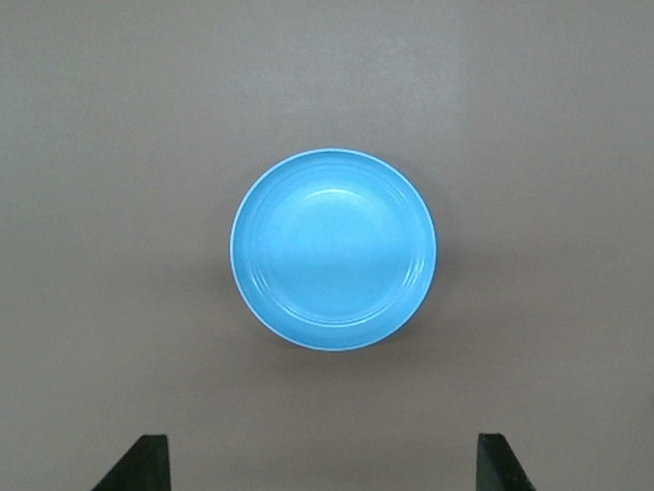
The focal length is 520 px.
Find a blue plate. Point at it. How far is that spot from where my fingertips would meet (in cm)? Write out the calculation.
Where the fingertips would meet: at (325, 445), depth ≈ 16.4 cm
Blue plate: at (334, 252), depth ≈ 51.8 cm
Ahead = object depth - fingertip depth = 51.8 - 16.4 = 35.4 cm
Right of the fingertips ≈ -1.3 cm
Down from the fingertips ≈ -5.8 cm
Distance = √(ahead² + right² + down²) = √(35.4² + (-1.3)² + (-5.8)²) = 35.9 cm
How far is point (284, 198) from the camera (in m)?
0.506
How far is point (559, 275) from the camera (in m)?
0.530
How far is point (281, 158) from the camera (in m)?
0.507
